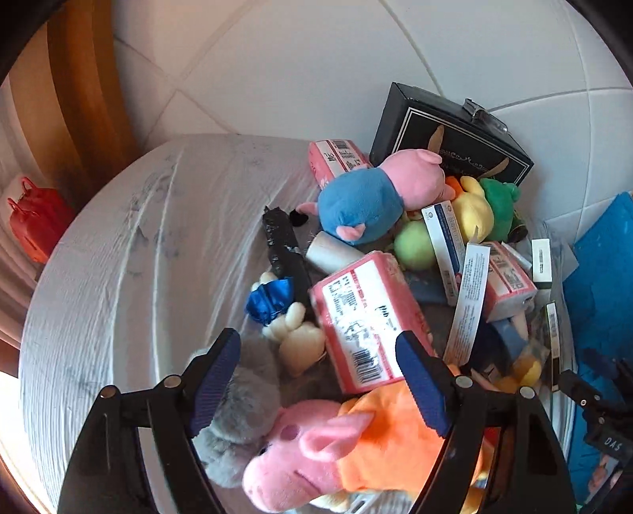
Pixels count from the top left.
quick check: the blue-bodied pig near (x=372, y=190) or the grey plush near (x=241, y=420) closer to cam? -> Closer: the grey plush
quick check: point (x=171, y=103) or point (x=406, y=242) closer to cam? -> Closer: point (x=406, y=242)
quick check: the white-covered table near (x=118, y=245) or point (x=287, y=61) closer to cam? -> Closer: the white-covered table near (x=118, y=245)
